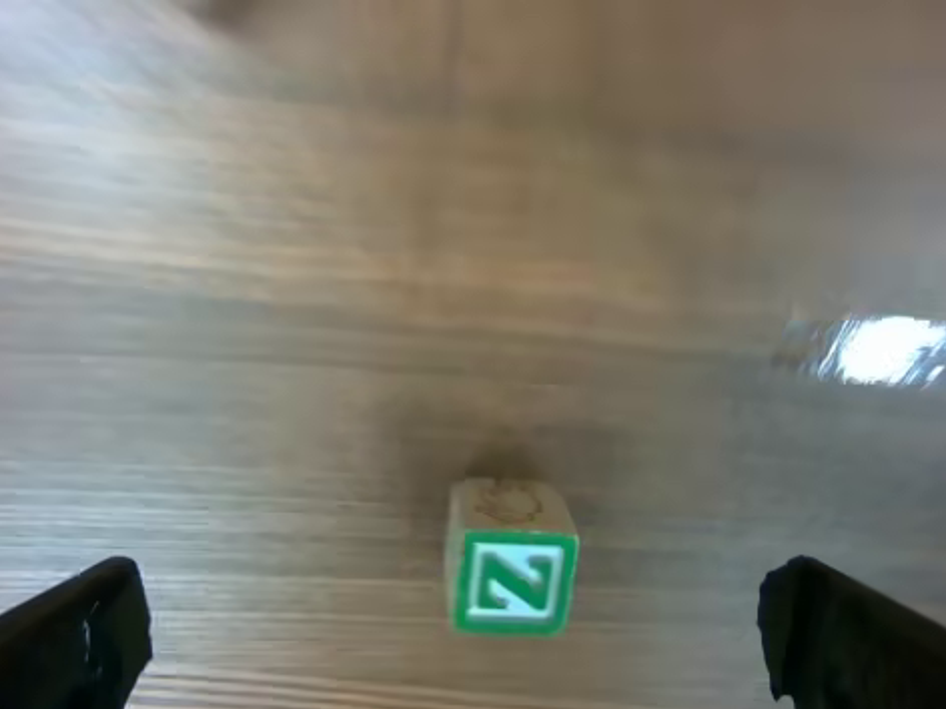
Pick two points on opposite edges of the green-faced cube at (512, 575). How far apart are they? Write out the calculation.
Physical span ≈ 4.0 cm
Opposite edges: (512, 481), (512, 633)
Apparent span = 633 - 481 = 152 px
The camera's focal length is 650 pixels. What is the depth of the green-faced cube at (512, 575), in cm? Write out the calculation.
Depth = focal length · physical span / apparent span = 650 · 4.0 / 152 = 17.1 cm
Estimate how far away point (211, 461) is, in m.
0.181
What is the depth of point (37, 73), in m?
0.153
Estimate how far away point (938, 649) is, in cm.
6.6
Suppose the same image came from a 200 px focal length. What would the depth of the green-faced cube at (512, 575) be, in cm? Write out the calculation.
Depth = focal length · physical span / apparent span = 200 · 4.0 / 152 = 5.3 cm
